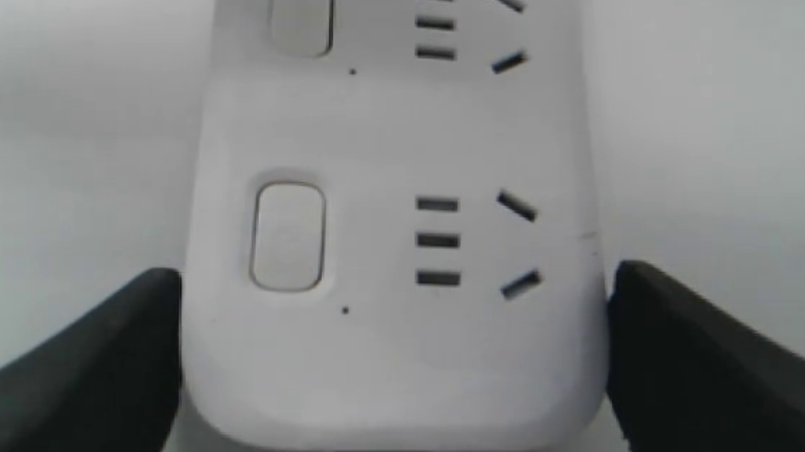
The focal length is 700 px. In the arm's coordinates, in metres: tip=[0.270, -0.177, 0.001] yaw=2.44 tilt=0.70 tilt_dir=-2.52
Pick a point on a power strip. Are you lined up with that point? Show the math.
Power strip: at (396, 285)
Going straight down, the gripper lands at: (399, 344)
Offset right in the image ≈ -0.002 m
Offset up in the image ≈ 0.009 m
Image right, in the arm's axes = (cos(yaw), sin(yaw)) = (cos(2.44), sin(2.44)) = (-0.764, 0.645)
Image up, in the arm's axes = (-sin(yaw), cos(yaw)) = (-0.645, -0.764)
Move = offset right × image right + offset up × image up = -0.002 × (-0.764, 0.645) + 0.009 × (-0.645, -0.764) = (-0.004, -0.008) m
Goal = tip + move = (0.270, -0.177) + (-0.004, -0.008) = (0.266, -0.185) m
Length of the move = √((-0.004)² + (-0.008)²) = 0.009 m
Lined up (within 0.02 m)? 0.009 < 0.02, so yes
